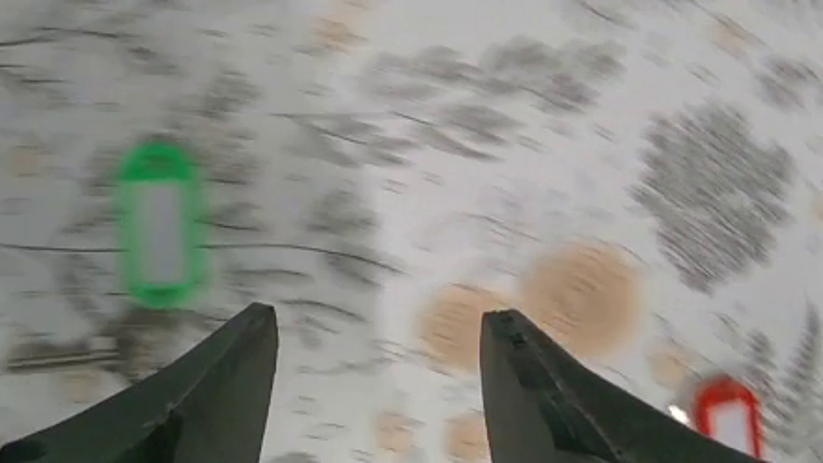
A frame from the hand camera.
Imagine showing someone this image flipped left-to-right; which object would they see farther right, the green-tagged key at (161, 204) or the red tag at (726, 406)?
the green-tagged key

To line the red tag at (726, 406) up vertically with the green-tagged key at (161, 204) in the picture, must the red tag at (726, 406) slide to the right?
no

